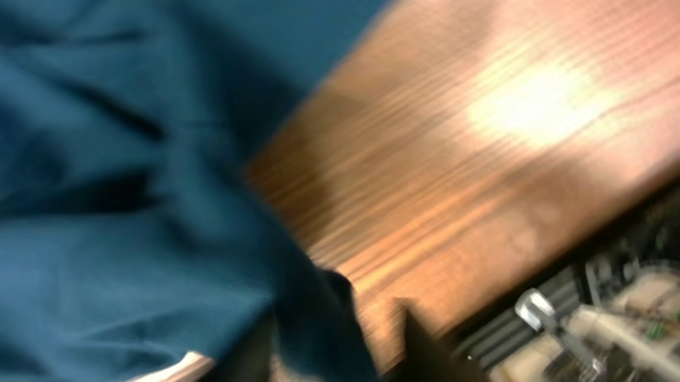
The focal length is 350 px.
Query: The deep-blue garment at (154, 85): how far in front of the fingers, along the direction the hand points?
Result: Around 118 mm forward.
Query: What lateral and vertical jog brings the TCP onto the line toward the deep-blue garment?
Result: 99 mm left and 43 mm up, then it's aligned.
